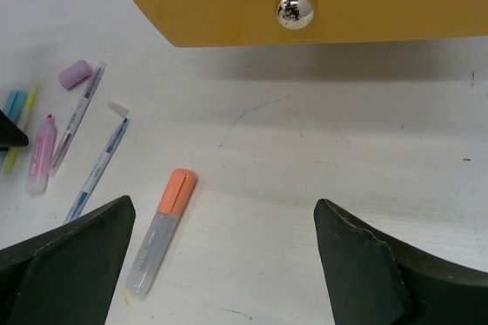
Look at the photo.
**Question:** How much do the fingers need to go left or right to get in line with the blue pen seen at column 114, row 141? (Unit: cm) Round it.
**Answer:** left 13

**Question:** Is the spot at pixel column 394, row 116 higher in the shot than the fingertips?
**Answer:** yes

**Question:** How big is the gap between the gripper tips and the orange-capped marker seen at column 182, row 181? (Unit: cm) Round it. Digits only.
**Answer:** 17

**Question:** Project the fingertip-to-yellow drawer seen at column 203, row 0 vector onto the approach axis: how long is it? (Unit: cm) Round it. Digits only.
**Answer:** 13

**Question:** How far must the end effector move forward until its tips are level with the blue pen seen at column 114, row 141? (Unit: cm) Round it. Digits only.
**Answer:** 18

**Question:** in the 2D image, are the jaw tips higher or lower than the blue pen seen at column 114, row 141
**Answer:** lower

